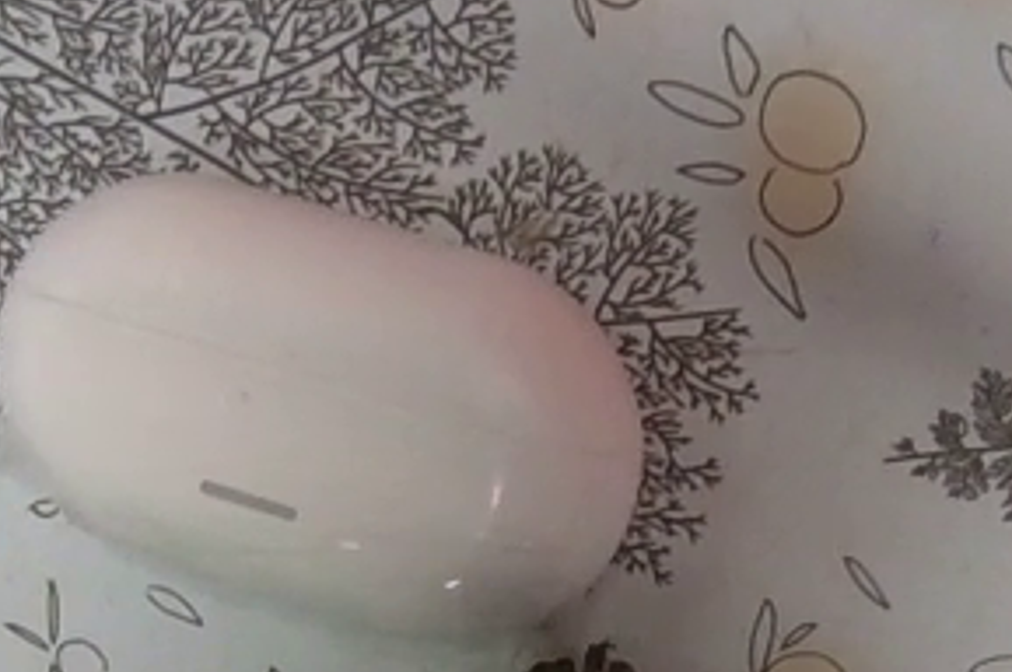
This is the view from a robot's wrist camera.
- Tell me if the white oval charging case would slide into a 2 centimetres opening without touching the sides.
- No
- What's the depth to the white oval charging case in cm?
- 12.9 centimetres
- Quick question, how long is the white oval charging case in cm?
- 6.5 centimetres
